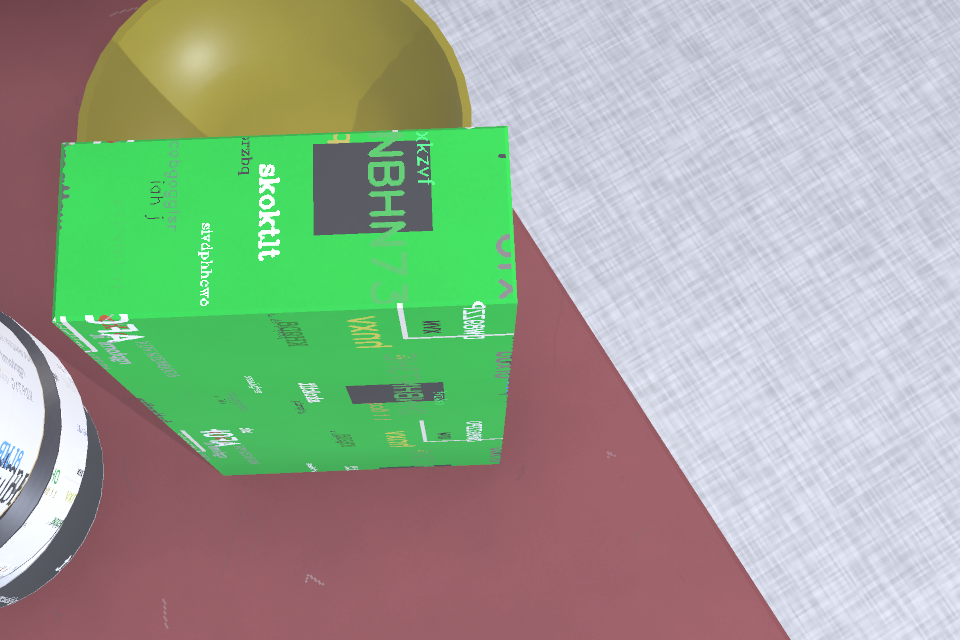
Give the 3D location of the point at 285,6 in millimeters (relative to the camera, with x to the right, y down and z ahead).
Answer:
(-68, -110, 449)

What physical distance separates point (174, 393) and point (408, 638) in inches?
5.43

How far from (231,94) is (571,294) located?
3.243ft

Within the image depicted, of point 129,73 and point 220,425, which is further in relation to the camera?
point 129,73

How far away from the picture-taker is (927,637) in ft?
4.332

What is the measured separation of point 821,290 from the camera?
4.682 ft

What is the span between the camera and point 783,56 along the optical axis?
1.510 m

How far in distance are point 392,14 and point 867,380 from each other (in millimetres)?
1075

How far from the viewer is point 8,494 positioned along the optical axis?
0.339 meters

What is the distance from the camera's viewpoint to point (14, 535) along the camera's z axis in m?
0.351

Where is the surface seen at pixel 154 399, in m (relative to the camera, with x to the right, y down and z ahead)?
(-0.080, 0.020, 0.315)

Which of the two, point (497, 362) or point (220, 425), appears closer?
point (497, 362)

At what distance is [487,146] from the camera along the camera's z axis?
26.0 centimetres

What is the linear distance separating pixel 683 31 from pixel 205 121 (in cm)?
115.1

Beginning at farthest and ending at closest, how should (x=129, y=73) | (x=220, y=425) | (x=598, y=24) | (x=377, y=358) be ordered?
(x=598, y=24) > (x=129, y=73) > (x=220, y=425) > (x=377, y=358)

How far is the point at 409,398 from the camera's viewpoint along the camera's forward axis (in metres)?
0.326

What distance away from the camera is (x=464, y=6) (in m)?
1.527

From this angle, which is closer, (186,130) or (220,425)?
(220,425)

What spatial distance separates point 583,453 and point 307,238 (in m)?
0.193

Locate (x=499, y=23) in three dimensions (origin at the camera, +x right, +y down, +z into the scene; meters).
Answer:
(0.023, -0.353, 1.521)

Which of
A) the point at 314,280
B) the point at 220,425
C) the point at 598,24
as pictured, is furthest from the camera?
the point at 598,24

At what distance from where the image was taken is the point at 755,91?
1.497 metres

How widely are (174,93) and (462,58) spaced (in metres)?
1.088
